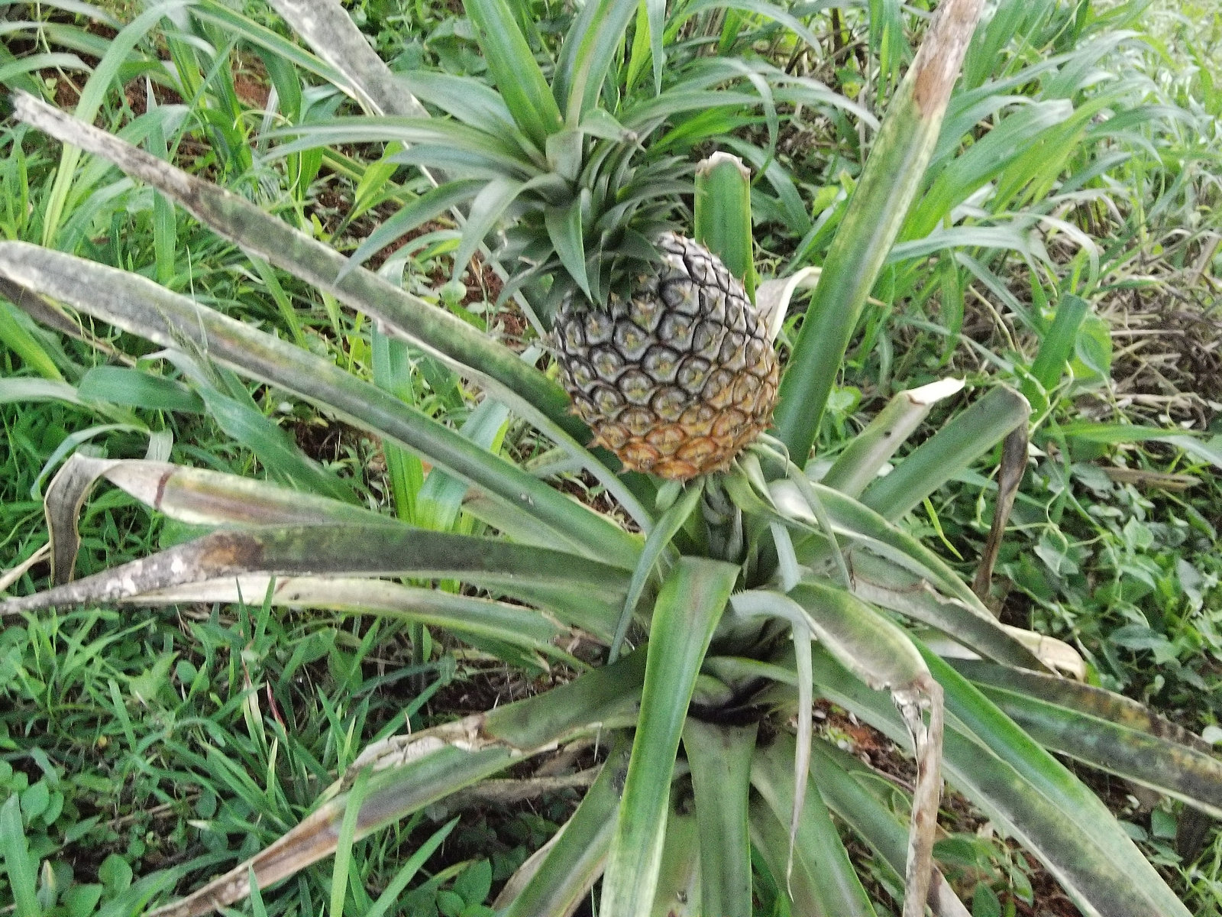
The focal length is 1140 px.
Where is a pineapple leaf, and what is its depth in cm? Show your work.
Location: (408, 136)
Edge pixels: (269, 131), (528, 153)
Size in the image = √((528 − 269)² + (153 − 131)²) = 260 px
Physical size ≈ 14.3 cm
Depth = focal length × physical size ÷ size in the image = 1140 × 14.3 ÷ 260 = 62.7 cm
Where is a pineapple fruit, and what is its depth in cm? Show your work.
Location: (671, 364)
Edge pixels: (659, 238), (688, 477)
Size in the image = √((688 − 659)² + (477 − 238)²) = 241 px
Physical size ≈ 14.3 cm
Depth = focal length × physical size ÷ size in the image = 1140 × 14.3 ÷ 241 = 67.6 cm
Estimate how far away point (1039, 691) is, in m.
0.718
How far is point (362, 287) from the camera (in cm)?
74.7
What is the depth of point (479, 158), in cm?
64.6
